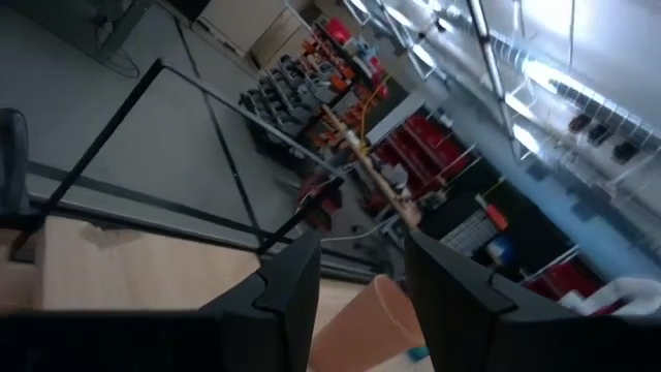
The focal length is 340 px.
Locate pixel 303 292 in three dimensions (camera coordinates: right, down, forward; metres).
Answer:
(-0.007, 0.024, 0.077)

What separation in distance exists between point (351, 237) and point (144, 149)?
213.2 centimetres

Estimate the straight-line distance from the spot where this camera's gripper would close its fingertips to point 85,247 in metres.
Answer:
0.220

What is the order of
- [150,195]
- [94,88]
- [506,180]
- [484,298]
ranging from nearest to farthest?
1. [484,298]
2. [150,195]
3. [94,88]
4. [506,180]

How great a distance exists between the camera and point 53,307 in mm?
192

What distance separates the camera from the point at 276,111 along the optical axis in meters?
4.014

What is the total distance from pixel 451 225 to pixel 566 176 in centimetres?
220.2

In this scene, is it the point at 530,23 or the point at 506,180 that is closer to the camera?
the point at 530,23

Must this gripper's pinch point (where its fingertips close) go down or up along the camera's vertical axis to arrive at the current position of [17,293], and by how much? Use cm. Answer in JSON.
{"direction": "down", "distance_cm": 4.8}

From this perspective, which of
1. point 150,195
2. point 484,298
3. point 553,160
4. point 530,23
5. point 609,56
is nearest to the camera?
point 484,298

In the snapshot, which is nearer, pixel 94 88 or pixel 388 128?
pixel 94 88

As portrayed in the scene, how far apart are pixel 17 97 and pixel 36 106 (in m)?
0.079

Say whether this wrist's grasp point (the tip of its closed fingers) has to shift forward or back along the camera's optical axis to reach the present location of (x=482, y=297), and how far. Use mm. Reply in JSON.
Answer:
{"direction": "back", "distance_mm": 47}

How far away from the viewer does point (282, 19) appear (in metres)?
4.873

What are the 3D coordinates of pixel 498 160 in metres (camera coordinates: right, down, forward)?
(1.960, -0.344, 3.947)

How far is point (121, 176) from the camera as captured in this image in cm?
176.0

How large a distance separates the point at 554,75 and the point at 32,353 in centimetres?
394.3

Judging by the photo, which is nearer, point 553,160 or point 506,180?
point 553,160

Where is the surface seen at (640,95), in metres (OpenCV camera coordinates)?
(2.495, -0.763, 2.683)

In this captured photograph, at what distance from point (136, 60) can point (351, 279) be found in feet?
10.406

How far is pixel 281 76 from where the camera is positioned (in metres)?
4.283

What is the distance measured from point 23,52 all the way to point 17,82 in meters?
0.337

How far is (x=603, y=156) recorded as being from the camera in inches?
122.02

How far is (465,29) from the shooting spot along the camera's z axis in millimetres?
3745

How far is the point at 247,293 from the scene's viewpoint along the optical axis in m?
0.064

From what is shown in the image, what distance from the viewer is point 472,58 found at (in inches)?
151.87

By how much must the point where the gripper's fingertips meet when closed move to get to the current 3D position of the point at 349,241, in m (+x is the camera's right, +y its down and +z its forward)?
(0.159, 0.505, 3.300)
